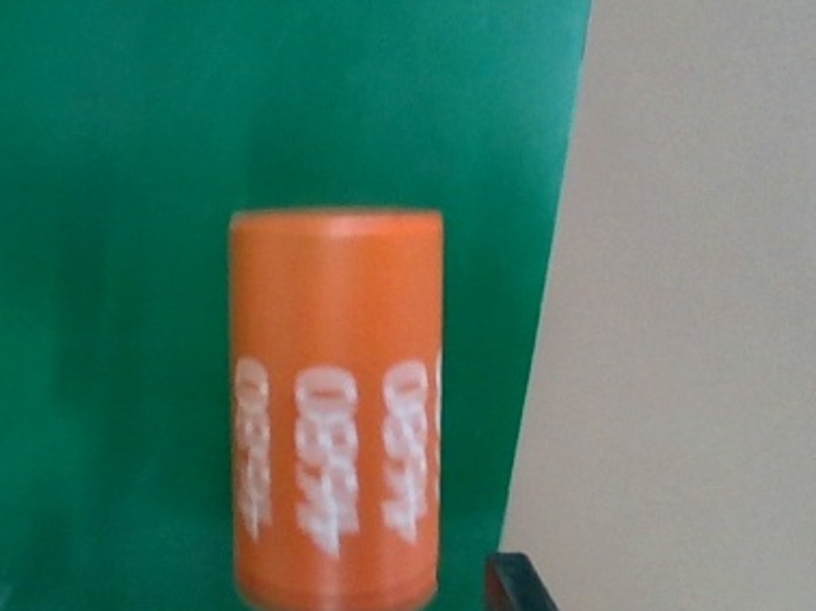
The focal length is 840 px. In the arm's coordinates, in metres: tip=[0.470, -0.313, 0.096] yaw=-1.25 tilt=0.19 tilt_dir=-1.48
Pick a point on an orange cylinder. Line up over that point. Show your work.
Orange cylinder: at (335, 288)
Spot straight below the gripper: (243, 576)
Error right in the picture ≈ 0.017 m
Error up in the picture ≈ 0.059 m
Picture right, in the arm's axes = (cos(yaw), sin(yaw)) = (cos(-1.25), sin(-1.25)) = (0.315, -0.949)
Picture up, in the arm's axes = (-sin(yaw), cos(yaw)) = (0.949, 0.315)
Move = error right × picture right + error up × picture up = 0.017 × (0.315, -0.949) + 0.059 × (0.949, 0.315) = (0.061, 0.002) m
New position = tip + move = (0.470, -0.313) + (0.061, 0.002) = (0.531, -0.311) m
Distance to move = √(0.061² + 0.002²) = 0.061 m
Already lined up (within 0.02 m)? 0.061 ≥ 0.02, so no
